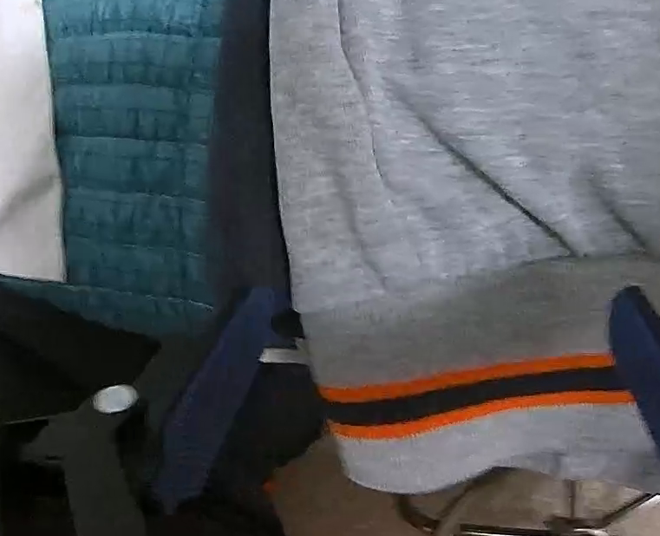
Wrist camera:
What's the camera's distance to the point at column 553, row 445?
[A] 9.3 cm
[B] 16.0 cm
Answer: B
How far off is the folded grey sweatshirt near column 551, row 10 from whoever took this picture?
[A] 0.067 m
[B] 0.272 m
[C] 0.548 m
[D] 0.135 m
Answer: D
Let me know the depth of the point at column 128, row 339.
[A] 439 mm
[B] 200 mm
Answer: B
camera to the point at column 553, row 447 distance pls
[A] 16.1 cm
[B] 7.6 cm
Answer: A
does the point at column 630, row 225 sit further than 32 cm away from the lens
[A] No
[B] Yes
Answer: A
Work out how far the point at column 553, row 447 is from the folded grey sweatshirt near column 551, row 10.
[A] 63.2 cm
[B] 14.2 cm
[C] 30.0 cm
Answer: B
